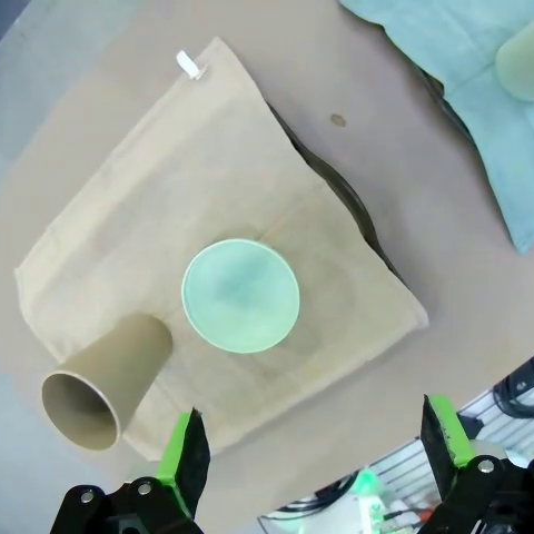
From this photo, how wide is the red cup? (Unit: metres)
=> I can't answer that: there isn't a red cup in the photo.
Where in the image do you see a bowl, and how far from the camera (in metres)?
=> column 239, row 294, 0.381 m
